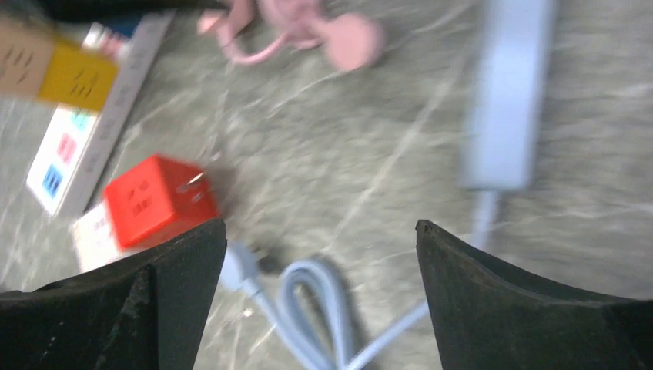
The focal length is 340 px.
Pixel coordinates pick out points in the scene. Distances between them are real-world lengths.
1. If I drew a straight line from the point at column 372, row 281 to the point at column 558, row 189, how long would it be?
The distance is about 133mm.
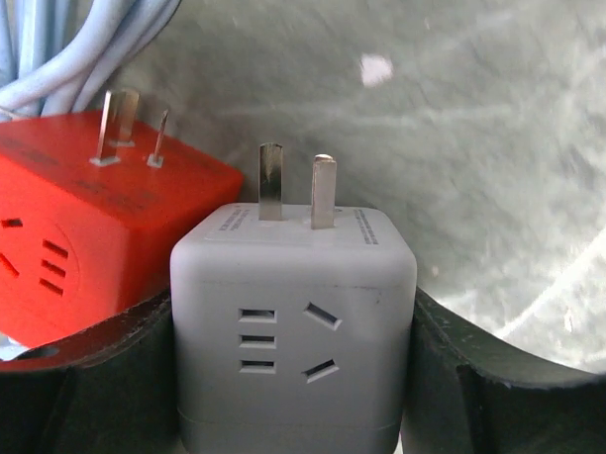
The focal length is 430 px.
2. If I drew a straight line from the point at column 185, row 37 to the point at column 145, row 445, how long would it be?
The distance is about 123mm.
